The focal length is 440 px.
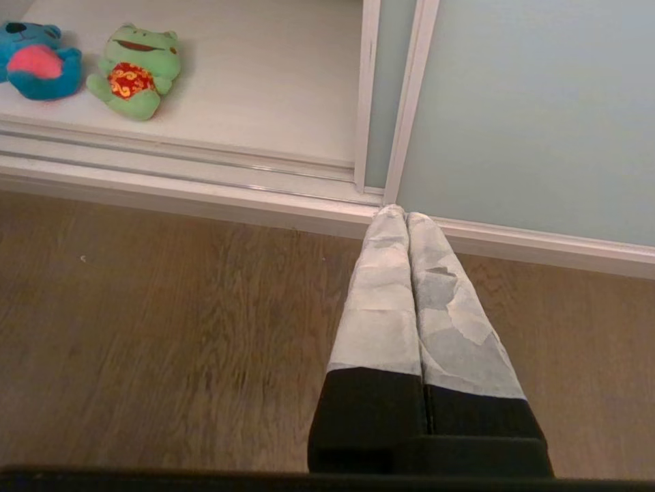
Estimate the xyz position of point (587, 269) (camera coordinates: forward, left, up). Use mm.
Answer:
(741, -460, -42)

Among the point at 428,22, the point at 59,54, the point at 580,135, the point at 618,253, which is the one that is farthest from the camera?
the point at 59,54

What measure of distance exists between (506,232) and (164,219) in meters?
0.58

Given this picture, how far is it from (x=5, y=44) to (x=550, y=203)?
2.954 ft

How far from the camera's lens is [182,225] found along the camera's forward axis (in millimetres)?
787

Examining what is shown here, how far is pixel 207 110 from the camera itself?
796mm

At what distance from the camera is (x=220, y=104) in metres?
0.80

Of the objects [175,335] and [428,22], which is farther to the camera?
[175,335]

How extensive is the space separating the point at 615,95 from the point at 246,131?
1.835 ft

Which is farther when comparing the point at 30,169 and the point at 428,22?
the point at 30,169

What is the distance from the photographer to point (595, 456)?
24.35 inches

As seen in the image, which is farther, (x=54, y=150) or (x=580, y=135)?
(x=54, y=150)

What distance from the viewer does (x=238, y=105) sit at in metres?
0.80

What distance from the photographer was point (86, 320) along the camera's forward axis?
71.5 centimetres

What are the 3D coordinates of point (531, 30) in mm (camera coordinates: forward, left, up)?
(390, -187, 198)

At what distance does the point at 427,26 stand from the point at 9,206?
30.40 inches

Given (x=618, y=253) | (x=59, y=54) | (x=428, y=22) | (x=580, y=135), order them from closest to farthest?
(x=428, y=22) < (x=580, y=135) < (x=618, y=253) < (x=59, y=54)

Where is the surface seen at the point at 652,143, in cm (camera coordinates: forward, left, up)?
(48.0, -37.7, 11.9)

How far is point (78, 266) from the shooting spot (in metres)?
0.76

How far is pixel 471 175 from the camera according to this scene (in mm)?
584

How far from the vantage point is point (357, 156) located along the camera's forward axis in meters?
0.65

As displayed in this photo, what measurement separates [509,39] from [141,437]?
0.68m

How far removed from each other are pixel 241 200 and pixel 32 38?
1.455ft
